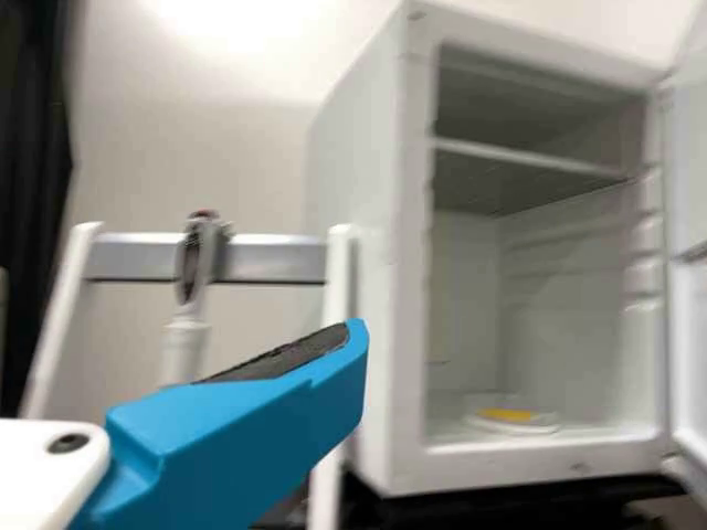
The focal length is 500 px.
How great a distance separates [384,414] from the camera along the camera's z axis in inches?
14.77

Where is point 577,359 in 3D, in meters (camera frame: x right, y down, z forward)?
(0.265, 0.112, 0.591)

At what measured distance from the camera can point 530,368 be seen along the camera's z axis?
66.6 centimetres

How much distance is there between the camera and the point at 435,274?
0.721 metres

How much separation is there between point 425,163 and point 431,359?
37.4 cm

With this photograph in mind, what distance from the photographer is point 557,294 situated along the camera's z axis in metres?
0.634

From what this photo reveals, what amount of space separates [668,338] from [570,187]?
198 mm

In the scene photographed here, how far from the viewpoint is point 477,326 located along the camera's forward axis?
0.729 m

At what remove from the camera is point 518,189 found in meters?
0.616

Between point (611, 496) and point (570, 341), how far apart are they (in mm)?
201

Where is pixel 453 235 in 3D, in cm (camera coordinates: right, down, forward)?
(14.8, -4.2, 73.6)

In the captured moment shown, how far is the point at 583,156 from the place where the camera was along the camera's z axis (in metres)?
0.586

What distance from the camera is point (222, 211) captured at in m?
0.985

